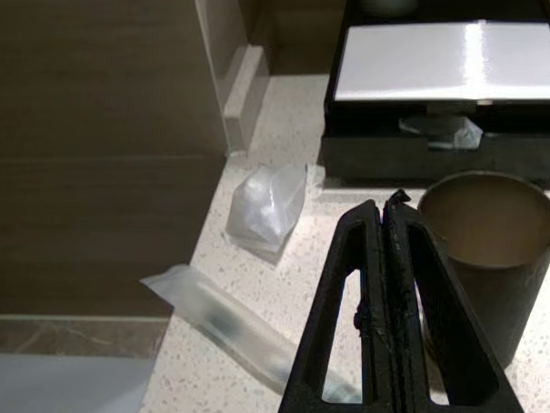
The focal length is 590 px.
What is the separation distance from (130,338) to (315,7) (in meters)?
0.464

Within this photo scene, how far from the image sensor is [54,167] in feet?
2.046

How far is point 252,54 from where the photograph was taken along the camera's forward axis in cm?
64.3

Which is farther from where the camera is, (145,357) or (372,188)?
(145,357)

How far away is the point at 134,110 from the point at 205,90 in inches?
2.90

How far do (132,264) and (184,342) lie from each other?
31.4 centimetres

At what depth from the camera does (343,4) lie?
71.1 cm

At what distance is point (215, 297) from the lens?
0.421 m

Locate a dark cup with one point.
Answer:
(491,257)

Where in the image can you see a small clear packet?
(265, 204)

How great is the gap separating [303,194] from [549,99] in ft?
0.701

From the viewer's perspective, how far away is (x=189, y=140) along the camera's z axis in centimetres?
57.3

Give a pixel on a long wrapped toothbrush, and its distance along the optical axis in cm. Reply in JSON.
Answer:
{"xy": [232, 328], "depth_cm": 39.9}

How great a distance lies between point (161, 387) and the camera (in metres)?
0.386

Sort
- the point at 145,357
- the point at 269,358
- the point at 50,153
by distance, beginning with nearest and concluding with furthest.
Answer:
the point at 269,358
the point at 50,153
the point at 145,357

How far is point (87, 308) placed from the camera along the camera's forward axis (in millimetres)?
778

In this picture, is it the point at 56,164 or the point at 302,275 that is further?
the point at 56,164

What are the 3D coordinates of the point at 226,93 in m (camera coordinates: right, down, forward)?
(-0.043, -0.104, 0.561)

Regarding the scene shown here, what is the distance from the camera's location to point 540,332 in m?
0.372

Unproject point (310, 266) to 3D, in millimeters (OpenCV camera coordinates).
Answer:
(28, 46, 450)
